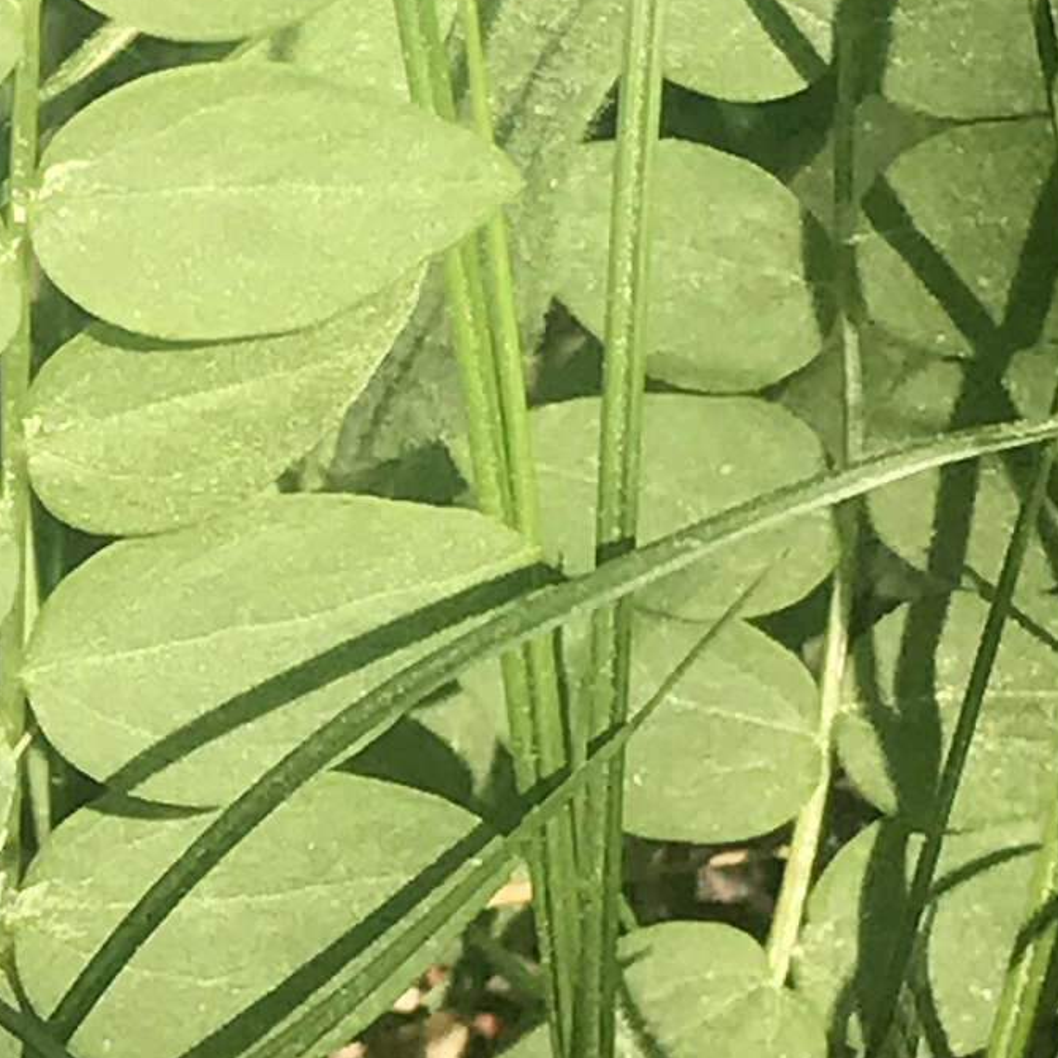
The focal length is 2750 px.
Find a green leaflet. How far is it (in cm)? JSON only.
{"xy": [244, 634], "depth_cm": 16.6}
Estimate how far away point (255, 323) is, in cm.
15.9
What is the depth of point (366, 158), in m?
0.156
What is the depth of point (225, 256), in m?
0.159
